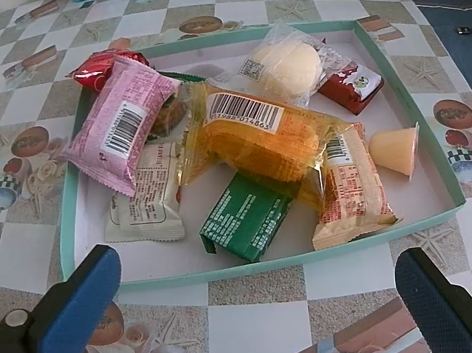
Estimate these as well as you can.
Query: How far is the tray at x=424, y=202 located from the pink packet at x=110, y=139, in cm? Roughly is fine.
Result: 24 centimeters
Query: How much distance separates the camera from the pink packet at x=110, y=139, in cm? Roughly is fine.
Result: 21 centimeters
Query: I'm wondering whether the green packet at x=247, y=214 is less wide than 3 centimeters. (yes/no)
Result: no
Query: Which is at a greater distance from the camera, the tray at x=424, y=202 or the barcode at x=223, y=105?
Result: the tray
